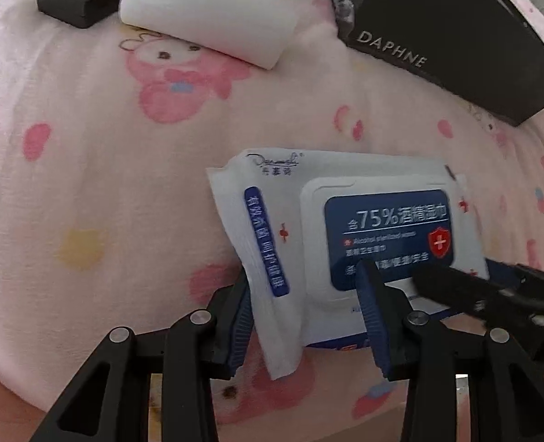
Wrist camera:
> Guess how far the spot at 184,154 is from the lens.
11.6 cm
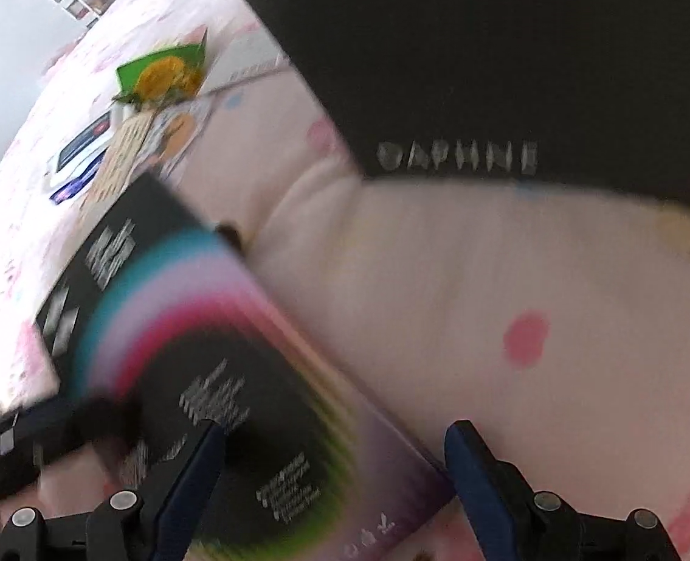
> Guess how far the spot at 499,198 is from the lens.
14.6 cm
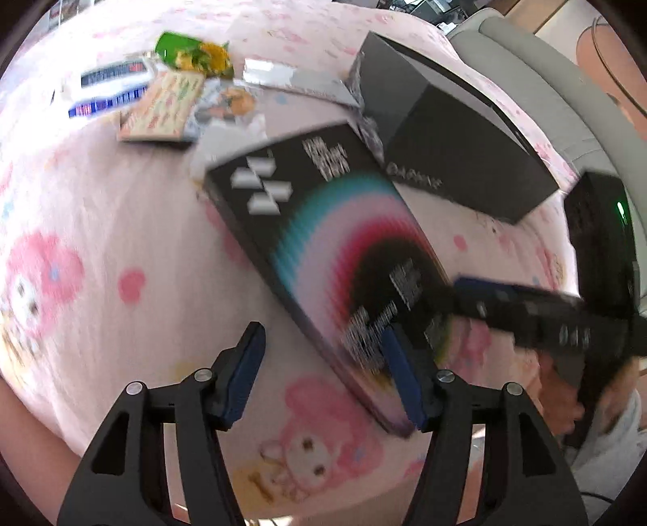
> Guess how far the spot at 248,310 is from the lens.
12.1 cm
